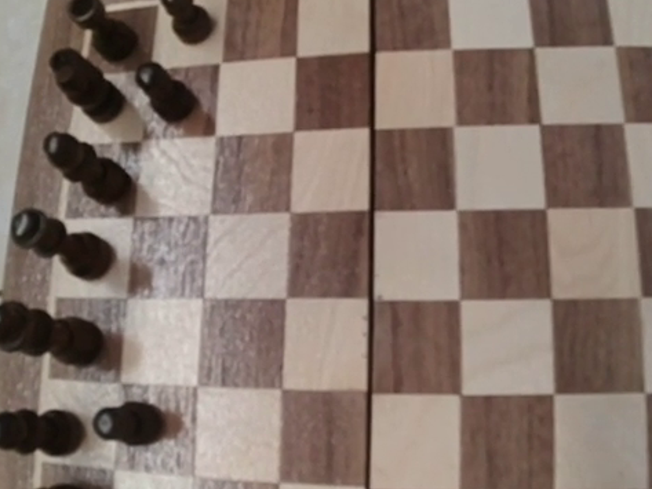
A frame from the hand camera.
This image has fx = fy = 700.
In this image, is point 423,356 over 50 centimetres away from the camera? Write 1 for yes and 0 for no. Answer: 0
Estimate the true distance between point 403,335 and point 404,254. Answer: 2.7 centimetres
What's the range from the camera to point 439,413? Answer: 22.1 centimetres
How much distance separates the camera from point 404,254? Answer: 23.5 centimetres
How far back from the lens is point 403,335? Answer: 22.9 centimetres
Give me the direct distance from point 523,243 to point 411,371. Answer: 5.6 centimetres
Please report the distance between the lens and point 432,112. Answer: 24.6 centimetres
